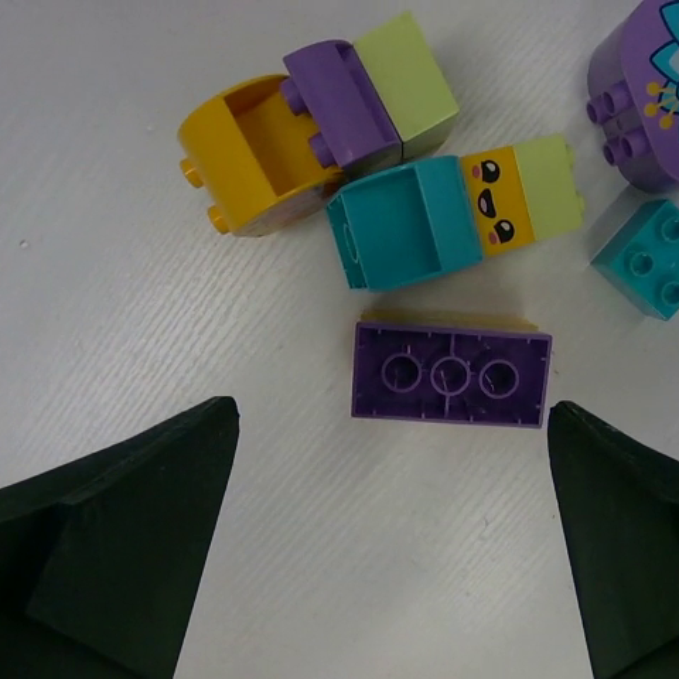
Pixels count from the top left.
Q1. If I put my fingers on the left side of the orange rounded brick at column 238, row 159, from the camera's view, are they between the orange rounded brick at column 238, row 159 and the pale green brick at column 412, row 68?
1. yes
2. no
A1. 2

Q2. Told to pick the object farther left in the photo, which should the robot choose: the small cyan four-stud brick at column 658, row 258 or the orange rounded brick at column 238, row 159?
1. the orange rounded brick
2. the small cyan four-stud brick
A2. 1

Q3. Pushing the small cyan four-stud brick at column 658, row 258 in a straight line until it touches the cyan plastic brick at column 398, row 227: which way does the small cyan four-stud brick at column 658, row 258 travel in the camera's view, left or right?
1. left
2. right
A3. 1

